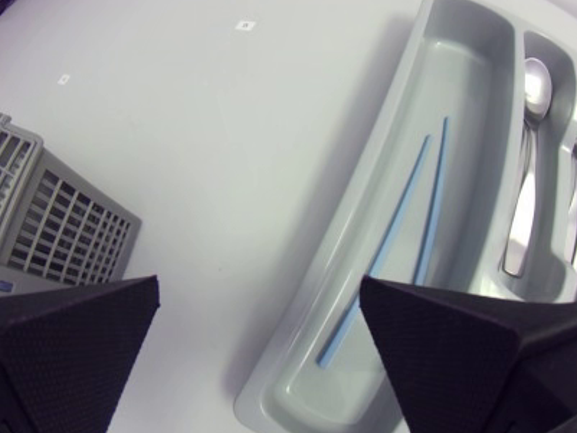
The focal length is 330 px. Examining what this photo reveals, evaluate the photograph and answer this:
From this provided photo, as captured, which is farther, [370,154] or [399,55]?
[399,55]

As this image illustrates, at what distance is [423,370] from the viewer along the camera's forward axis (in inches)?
2.68

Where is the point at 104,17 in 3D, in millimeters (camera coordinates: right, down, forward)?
(-256, -280, 345)

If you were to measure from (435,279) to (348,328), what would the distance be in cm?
6.3

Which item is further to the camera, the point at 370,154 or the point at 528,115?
the point at 528,115

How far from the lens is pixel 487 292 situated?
14.6 centimetres

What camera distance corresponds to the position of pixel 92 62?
309mm

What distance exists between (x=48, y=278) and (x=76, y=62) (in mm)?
314

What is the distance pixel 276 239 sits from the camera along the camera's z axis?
21.6 cm

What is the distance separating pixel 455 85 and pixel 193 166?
0.231 meters

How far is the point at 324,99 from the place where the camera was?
24.9 centimetres

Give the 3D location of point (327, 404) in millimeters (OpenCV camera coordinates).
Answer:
(25, 115, 175)

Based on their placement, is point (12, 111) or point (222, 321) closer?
point (222, 321)

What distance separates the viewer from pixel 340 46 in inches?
10.56

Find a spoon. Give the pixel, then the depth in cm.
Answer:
(528, 147), 20.9 cm

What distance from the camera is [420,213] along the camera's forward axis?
21.0cm

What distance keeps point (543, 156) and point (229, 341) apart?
0.280 meters

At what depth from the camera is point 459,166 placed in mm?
217
